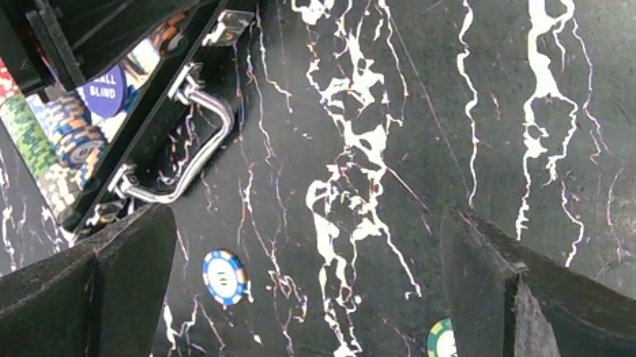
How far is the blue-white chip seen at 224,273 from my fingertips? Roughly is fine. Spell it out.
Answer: twenty-eight centimetres
